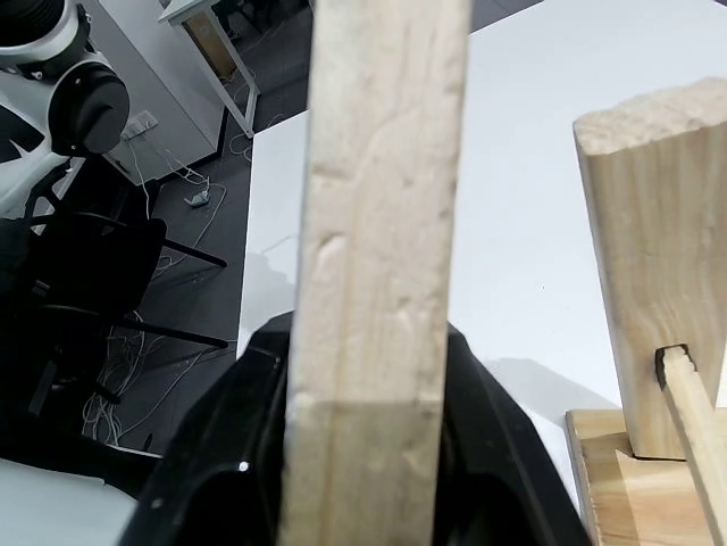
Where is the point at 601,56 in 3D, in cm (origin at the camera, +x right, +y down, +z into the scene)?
(31.8, -31.2, 45.2)

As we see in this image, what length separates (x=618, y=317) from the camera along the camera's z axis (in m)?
0.117

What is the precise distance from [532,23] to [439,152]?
68.5cm

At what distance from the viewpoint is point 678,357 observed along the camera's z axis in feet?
0.399

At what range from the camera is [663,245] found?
95 millimetres

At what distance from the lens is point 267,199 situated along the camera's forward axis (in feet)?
1.782

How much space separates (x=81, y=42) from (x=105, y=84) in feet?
0.091

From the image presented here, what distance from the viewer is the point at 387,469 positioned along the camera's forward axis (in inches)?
2.29

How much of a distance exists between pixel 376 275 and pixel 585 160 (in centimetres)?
6.7

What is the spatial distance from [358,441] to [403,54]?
6.5 centimetres

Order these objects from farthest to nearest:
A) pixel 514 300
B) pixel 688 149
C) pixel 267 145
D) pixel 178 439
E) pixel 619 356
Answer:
pixel 267 145
pixel 514 300
pixel 619 356
pixel 688 149
pixel 178 439

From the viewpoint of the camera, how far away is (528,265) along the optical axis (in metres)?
0.328

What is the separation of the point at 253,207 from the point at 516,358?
0.439 meters

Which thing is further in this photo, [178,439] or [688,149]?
[688,149]

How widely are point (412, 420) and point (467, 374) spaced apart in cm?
1.6

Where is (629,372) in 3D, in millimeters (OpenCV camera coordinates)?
(107, 32, 137)

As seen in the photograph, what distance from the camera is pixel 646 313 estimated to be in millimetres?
113

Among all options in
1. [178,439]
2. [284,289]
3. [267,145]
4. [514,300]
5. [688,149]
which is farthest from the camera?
[267,145]

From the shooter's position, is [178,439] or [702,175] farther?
[702,175]

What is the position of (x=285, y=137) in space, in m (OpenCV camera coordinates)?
(-0.138, -0.284, 0.629)

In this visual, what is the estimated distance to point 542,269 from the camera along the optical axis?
0.320 m

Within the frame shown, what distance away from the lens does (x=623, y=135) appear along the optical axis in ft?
0.265

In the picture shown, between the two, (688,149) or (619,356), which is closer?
(688,149)
